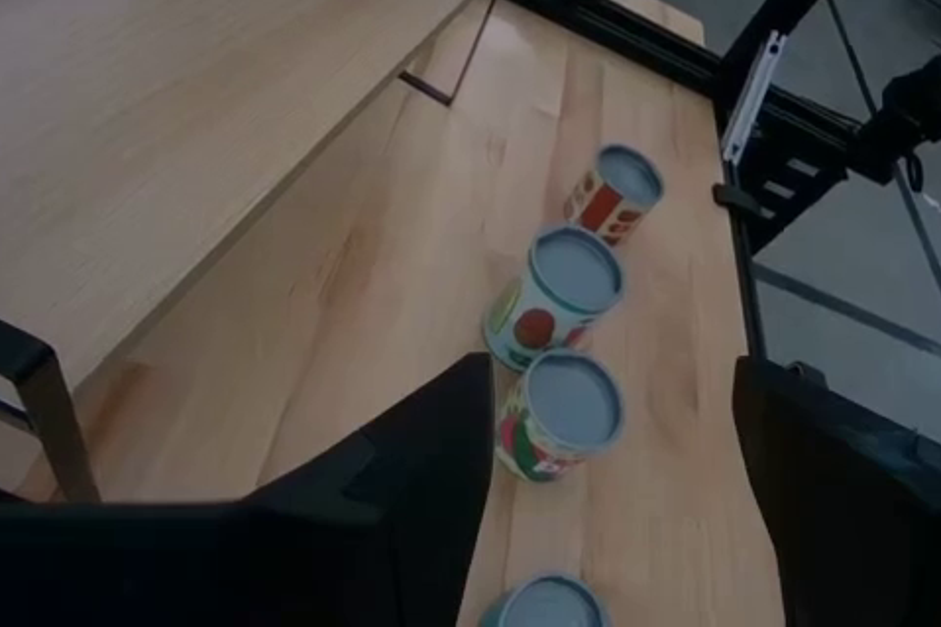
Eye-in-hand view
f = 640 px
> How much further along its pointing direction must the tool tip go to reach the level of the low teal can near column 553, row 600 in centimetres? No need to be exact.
15 centimetres
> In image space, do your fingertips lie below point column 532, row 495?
no
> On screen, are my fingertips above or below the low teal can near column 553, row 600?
above
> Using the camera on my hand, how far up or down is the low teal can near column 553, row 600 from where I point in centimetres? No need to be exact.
21 centimetres down
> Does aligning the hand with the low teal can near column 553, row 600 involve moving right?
no
